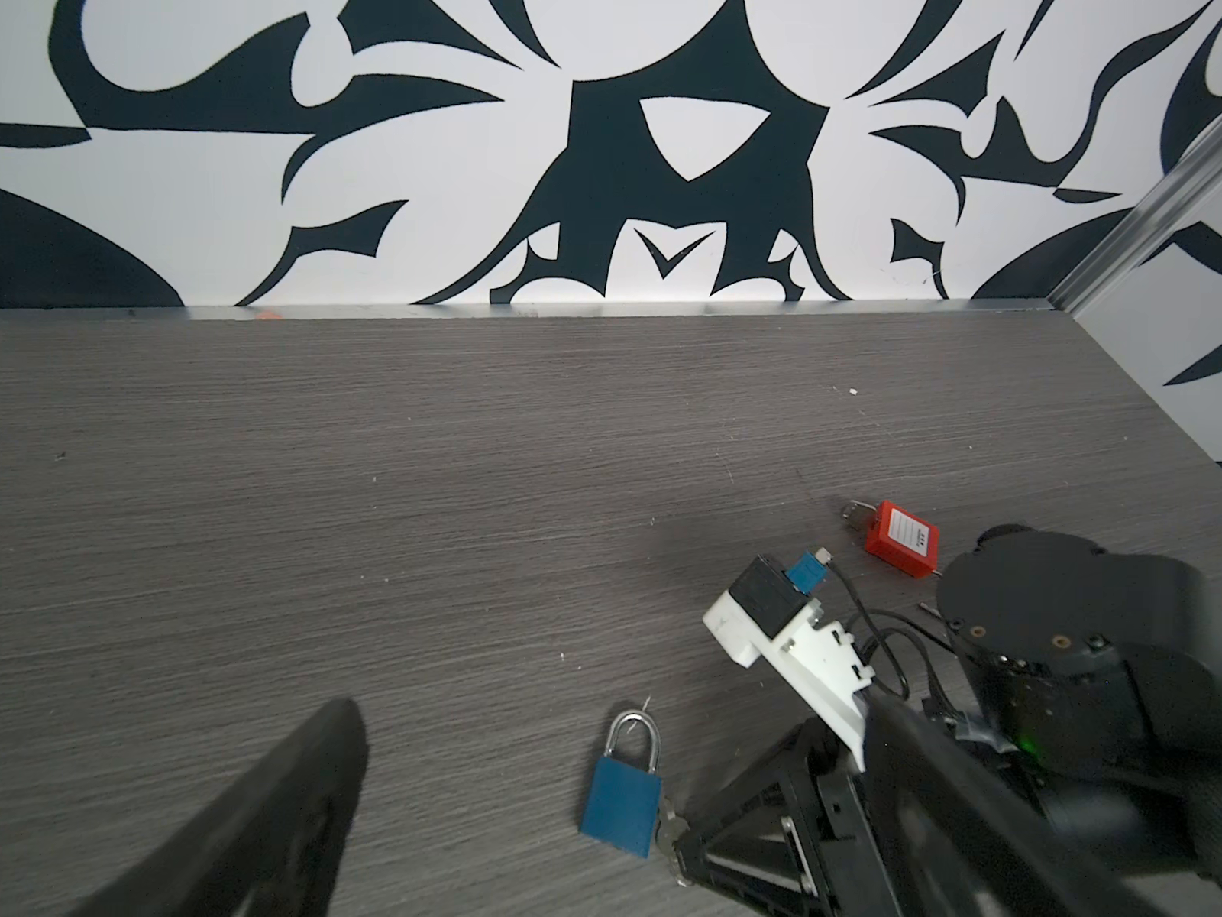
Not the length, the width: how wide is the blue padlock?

3.7 cm

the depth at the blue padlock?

27.2 cm

